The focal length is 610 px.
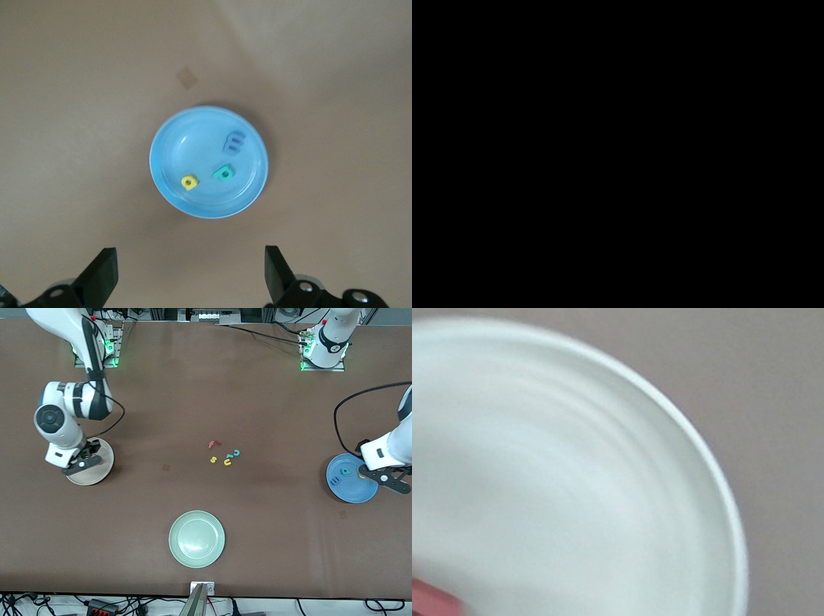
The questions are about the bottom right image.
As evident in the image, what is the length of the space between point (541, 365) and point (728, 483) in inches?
3.59

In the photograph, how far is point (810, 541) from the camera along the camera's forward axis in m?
0.263

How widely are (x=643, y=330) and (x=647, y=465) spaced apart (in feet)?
0.157

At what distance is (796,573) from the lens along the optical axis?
26.4 centimetres

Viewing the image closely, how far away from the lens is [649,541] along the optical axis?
23.3cm

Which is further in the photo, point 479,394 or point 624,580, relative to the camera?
point 624,580

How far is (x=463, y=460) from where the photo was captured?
0.207 metres

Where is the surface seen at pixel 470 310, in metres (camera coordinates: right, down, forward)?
(-0.050, -0.052, 0.203)

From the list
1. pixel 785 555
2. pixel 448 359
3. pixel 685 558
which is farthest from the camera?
pixel 785 555

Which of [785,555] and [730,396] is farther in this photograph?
[785,555]

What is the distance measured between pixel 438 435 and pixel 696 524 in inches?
3.88

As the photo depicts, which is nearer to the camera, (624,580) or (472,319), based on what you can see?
(472,319)

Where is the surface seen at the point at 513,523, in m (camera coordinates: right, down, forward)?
(-0.038, 0.022, 0.218)

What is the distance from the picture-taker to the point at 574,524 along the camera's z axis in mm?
225

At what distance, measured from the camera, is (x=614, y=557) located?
0.761 ft

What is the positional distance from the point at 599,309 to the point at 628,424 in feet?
0.137

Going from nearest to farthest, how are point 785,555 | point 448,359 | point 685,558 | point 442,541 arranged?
point 448,359, point 442,541, point 685,558, point 785,555

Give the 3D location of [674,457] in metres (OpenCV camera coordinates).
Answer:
(0.019, -0.001, 0.218)

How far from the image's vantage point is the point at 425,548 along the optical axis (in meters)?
0.209

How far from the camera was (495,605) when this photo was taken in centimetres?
22.2

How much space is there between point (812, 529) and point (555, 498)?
0.358ft

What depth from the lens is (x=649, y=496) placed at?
227mm

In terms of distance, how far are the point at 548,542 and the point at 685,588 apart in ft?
0.181
